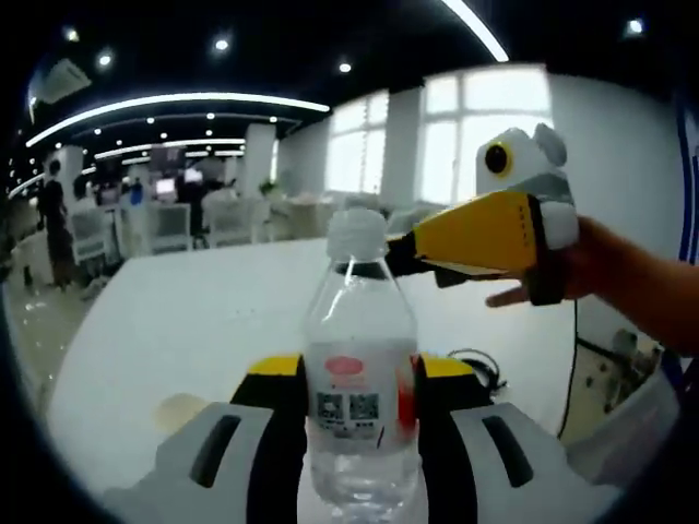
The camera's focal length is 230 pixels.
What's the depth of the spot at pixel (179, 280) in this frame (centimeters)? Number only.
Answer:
56.7
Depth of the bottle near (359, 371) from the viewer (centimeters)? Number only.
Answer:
8.1
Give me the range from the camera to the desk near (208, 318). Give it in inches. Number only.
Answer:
16.6
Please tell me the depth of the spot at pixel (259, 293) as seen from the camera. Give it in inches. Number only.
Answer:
22.5
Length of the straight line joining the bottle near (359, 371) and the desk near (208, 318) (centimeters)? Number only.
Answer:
48.5
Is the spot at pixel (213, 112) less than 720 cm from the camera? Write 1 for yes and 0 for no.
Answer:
1
